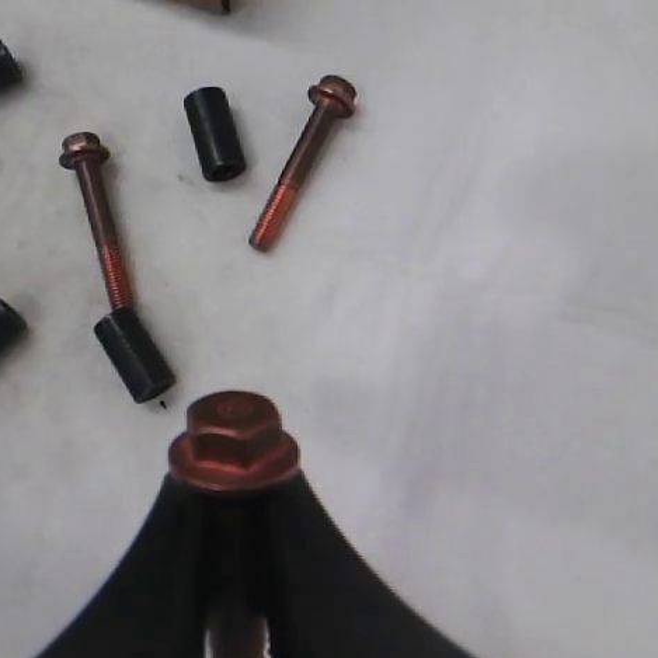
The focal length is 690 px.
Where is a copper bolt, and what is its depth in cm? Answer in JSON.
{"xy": [86, 153], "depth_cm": 28.1}
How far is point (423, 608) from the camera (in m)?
0.249
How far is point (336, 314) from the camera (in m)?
0.273
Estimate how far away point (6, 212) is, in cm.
29.3
